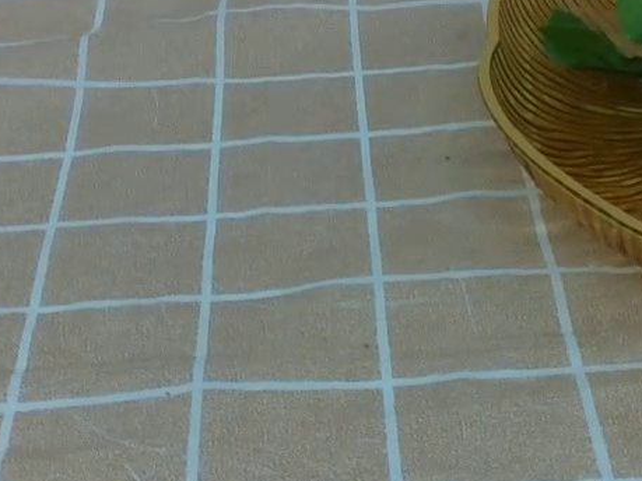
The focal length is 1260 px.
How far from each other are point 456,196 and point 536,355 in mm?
74

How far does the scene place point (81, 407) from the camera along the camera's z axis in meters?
0.314

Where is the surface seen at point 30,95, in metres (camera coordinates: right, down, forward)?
(-0.101, -0.050, 0.444)

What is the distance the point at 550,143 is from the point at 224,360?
0.405 feet

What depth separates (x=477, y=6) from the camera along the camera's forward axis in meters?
0.477

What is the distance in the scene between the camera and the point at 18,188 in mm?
397

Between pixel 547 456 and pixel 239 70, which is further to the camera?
pixel 239 70

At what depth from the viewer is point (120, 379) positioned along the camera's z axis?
0.322m

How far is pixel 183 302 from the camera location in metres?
0.346

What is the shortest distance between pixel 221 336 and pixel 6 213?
0.093 meters

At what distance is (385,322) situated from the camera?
333 mm

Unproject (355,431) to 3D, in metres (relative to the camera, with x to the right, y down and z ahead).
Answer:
(0.008, 0.046, 0.301)

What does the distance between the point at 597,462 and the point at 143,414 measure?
11.1 centimetres

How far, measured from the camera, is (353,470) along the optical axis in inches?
11.47

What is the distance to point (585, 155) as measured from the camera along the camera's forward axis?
1.253 feet

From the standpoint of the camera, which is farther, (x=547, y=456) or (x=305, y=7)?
(x=305, y=7)

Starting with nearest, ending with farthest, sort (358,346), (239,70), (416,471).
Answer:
1. (416,471)
2. (358,346)
3. (239,70)

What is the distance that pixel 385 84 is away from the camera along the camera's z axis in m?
0.434

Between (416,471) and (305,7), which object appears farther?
(305,7)

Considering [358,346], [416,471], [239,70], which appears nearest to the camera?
[416,471]

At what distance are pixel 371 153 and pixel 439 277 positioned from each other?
0.221 ft

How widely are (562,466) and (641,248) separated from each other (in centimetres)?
6.1

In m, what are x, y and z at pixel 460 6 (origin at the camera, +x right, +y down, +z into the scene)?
(0.052, -0.086, 0.478)
